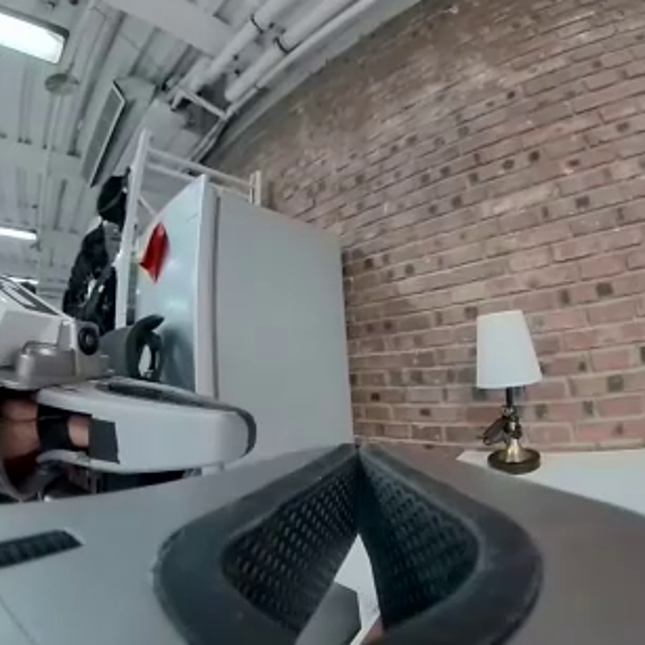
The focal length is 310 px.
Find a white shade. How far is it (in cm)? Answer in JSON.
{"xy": [507, 360], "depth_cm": 68.7}
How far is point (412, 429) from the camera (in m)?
0.988
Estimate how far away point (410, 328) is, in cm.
104.3
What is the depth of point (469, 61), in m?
1.006
